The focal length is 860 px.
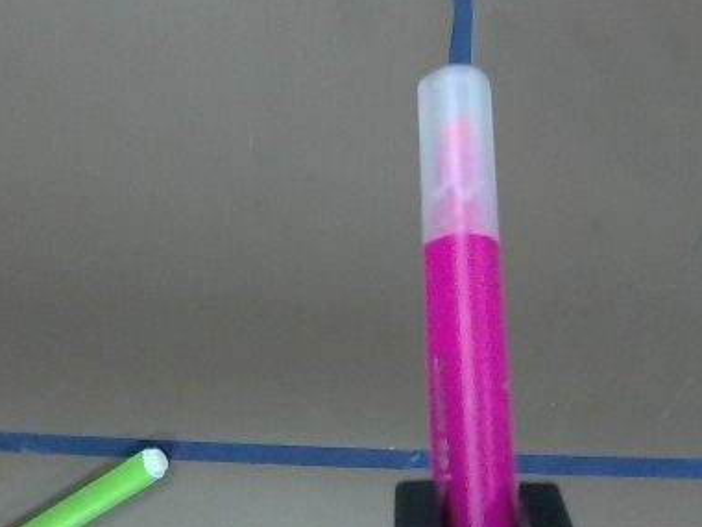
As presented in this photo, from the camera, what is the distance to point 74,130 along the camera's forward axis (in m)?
0.410

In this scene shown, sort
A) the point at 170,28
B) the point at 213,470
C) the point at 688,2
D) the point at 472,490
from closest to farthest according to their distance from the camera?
the point at 472,490 < the point at 688,2 < the point at 170,28 < the point at 213,470

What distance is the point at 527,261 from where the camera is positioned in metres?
0.398

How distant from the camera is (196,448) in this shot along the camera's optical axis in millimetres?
428

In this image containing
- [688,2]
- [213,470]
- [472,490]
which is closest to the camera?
[472,490]

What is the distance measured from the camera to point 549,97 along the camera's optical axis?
385mm

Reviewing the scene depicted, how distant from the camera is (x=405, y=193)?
39.9cm

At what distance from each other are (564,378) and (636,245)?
0.235 feet

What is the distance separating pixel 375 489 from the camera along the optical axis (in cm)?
42.2

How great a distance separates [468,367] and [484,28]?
10.29 inches

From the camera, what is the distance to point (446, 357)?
0.160m

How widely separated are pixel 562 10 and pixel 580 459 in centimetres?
21.1

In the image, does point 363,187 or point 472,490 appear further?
point 363,187

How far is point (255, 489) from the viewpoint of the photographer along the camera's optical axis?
0.429 meters

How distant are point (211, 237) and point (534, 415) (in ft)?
0.575

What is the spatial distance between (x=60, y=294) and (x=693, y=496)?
12.54 inches

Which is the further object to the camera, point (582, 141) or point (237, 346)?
point (237, 346)

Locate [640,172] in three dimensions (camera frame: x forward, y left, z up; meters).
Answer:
(0.386, -0.133, 0.042)

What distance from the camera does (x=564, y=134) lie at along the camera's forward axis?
1.270 ft

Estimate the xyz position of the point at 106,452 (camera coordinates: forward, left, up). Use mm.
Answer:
(433, 119, -91)

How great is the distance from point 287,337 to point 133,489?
0.336ft

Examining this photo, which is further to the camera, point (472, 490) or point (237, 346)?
point (237, 346)

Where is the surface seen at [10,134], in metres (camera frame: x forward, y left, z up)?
(0.413, 0.159, 0.061)
